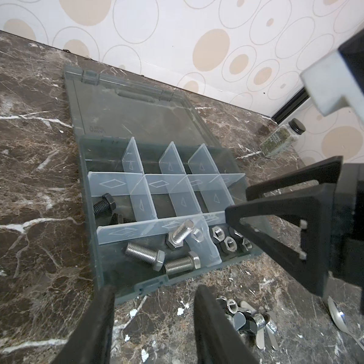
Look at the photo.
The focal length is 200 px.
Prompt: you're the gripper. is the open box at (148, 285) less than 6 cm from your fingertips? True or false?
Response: false

